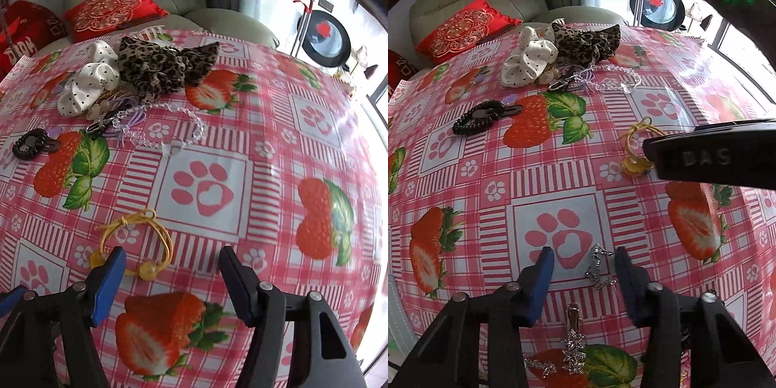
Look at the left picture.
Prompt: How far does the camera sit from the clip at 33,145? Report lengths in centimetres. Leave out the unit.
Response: 14.0

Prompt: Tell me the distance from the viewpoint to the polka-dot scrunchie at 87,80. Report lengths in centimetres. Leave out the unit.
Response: 13.4

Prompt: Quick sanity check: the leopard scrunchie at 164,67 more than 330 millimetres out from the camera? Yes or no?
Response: No

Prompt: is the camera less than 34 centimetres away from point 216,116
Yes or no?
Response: Yes

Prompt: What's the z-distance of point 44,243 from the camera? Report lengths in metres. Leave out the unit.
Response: 0.117

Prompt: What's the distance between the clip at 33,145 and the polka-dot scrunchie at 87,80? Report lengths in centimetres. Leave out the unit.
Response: 9.3

